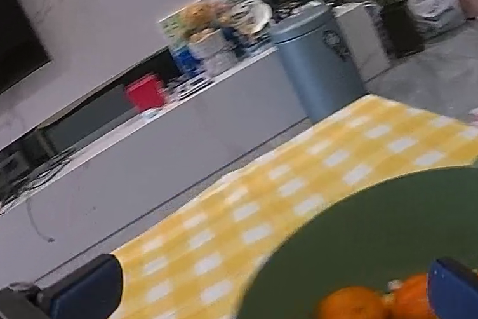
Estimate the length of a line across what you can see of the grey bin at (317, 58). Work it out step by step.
Real span ~ 22.7 cm
Edges: (289, 76), (348, 48)
Apparent span = sqrt((348 - 289)**2 + (76 - 48)**2) = 65 px
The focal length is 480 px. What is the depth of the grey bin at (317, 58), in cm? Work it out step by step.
Distance = focal length * real span / apparent span = 480 * 22.7 / 65 = 167.6 cm
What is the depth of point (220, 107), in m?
1.738
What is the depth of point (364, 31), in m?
1.838
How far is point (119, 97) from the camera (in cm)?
191.7
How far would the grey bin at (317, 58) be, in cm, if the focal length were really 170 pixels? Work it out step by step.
Distance = focal length * real span / apparent span = 170 * 22.7 / 65 = 59.4 cm
